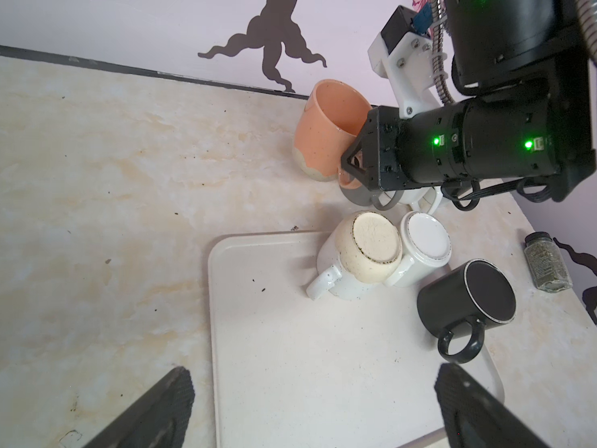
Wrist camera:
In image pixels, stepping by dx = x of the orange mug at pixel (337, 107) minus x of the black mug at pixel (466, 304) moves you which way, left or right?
left
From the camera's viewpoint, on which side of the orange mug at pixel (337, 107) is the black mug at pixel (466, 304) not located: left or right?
left
